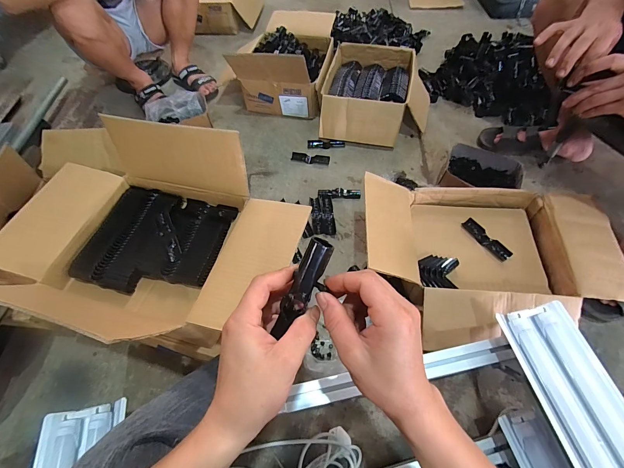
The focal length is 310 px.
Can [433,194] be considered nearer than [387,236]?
No

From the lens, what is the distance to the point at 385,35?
1.32 m

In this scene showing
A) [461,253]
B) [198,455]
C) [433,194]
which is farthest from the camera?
[433,194]

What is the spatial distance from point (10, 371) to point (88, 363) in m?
0.19

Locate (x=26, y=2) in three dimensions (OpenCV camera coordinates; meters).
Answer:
(-0.710, -0.577, 0.763)

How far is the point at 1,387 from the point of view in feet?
2.34

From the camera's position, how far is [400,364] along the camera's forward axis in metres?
0.24

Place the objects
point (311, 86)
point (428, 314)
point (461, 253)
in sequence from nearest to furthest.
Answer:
1. point (428, 314)
2. point (461, 253)
3. point (311, 86)

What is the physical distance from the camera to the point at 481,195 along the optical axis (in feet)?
2.66

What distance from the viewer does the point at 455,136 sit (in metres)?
1.08

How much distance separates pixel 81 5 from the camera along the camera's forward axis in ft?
2.72

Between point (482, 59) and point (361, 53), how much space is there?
1.512 feet

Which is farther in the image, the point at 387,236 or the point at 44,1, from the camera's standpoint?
the point at 44,1

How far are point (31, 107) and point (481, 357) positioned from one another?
174.3 cm

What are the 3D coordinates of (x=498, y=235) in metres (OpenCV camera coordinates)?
(0.464, 0.003, 0.761)

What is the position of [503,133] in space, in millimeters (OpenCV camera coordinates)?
(650, -341, 1039)

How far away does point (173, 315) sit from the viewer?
22.47 inches

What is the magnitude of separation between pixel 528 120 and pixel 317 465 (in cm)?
123.8

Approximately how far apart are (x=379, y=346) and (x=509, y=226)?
70.1 cm

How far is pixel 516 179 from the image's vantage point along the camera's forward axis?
3.011 ft

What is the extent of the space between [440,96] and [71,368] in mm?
1446

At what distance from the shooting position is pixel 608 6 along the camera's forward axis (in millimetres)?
596

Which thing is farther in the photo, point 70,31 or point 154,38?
point 154,38
